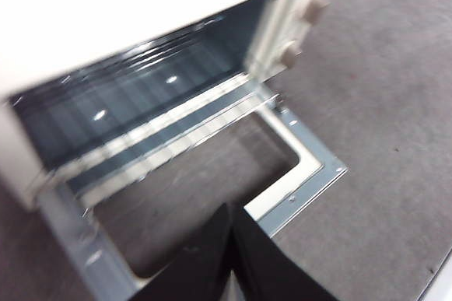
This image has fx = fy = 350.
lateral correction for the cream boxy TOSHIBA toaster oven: Left.
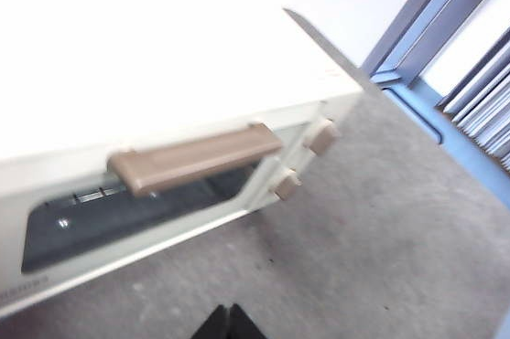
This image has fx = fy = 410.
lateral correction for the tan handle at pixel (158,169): Left.
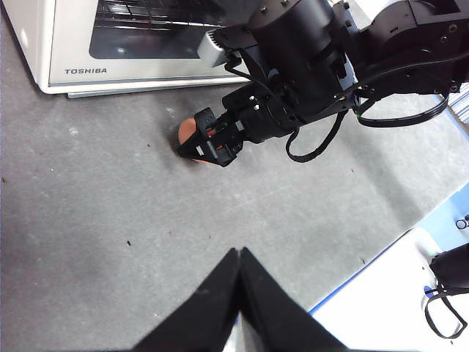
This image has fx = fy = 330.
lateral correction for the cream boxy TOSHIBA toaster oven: Left.
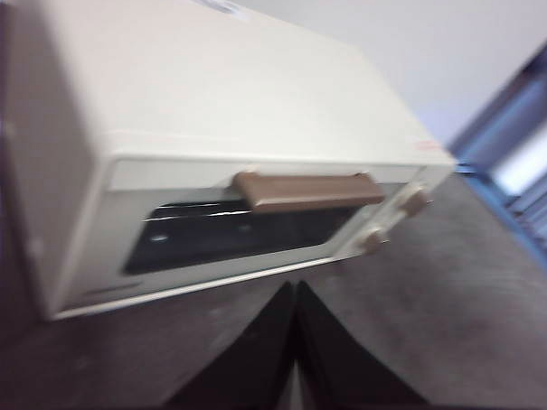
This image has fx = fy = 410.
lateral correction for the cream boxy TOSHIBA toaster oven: Left.
